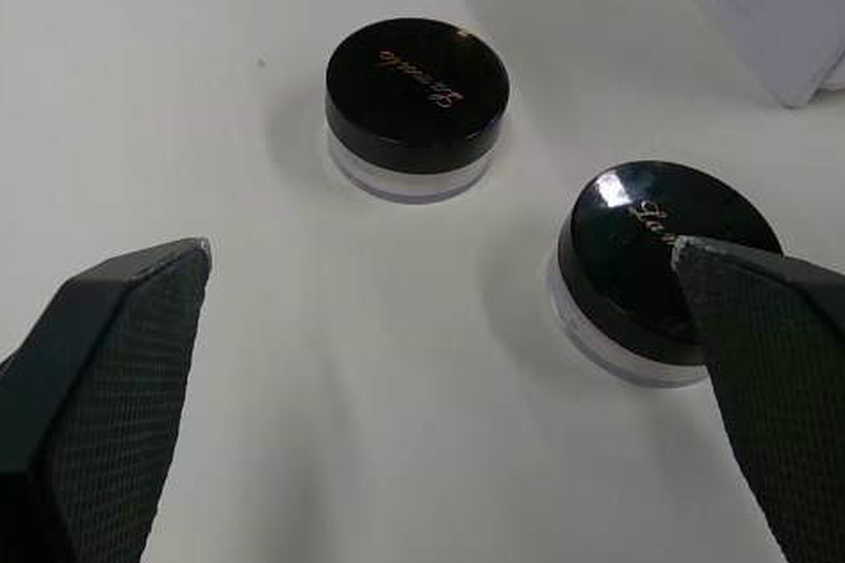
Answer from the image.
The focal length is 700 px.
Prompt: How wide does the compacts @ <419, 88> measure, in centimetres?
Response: Approximately 5.0 cm.

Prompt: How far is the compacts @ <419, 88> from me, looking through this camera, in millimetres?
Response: Approximately 197 mm.

